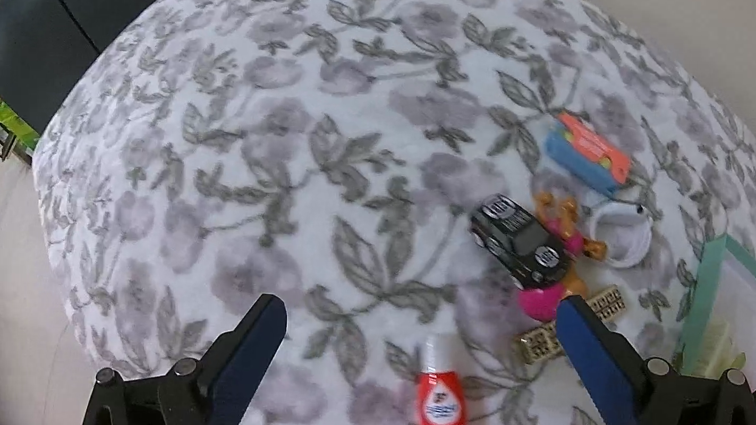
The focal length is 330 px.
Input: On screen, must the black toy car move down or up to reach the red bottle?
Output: Down.
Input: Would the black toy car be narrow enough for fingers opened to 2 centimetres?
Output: No.
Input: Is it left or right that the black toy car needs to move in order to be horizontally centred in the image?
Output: Left.
